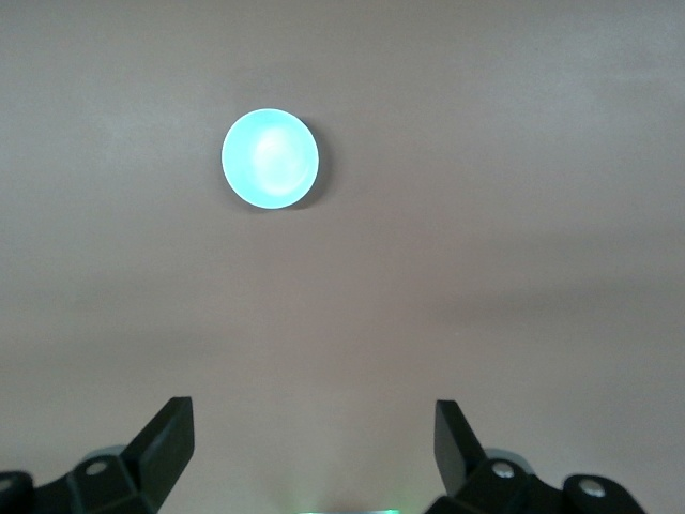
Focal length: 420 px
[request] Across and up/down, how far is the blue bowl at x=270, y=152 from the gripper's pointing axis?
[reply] Left by 8.4 cm, up by 15.4 cm
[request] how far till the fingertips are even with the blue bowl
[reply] 39.9 cm
